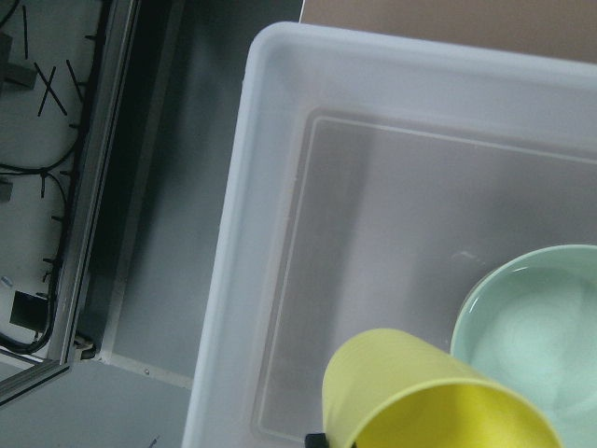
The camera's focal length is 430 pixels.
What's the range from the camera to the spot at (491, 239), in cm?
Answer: roughly 26.0 cm
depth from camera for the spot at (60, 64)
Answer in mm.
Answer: roughly 1090 mm
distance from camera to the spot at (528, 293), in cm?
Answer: roughly 25.6 cm
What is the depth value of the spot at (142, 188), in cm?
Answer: roughly 117.2 cm
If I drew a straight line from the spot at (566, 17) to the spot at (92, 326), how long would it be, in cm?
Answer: roughly 126.5 cm
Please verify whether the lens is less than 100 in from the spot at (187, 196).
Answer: yes
